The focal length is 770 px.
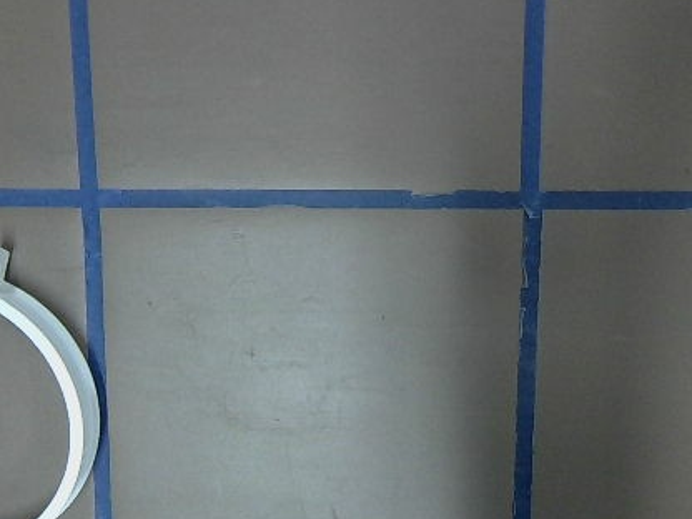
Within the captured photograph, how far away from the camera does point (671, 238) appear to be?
403mm

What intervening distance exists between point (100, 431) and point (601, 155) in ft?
1.04

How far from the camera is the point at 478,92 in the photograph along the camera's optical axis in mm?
405

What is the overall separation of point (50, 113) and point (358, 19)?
0.17 m

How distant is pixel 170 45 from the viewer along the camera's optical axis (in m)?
0.42

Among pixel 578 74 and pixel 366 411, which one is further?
pixel 366 411

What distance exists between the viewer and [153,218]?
0.43m

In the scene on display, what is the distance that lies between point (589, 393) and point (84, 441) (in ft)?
0.91

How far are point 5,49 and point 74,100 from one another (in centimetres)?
4.5

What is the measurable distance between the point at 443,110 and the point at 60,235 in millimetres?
220

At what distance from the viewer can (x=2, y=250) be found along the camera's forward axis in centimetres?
43.0

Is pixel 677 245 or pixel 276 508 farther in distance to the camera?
pixel 276 508

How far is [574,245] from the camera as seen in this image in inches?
16.06

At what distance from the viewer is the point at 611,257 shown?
16.02 inches

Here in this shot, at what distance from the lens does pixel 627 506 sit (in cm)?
41.9

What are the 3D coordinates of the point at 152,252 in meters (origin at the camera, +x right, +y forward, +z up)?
(-0.107, 0.429, 0.004)

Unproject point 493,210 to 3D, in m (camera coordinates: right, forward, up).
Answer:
(0.078, 0.410, 0.026)

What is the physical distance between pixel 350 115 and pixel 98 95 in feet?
0.45

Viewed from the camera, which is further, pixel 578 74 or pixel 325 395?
pixel 325 395

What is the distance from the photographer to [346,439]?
429 mm

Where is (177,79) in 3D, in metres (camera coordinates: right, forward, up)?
(-0.090, 0.419, 0.096)
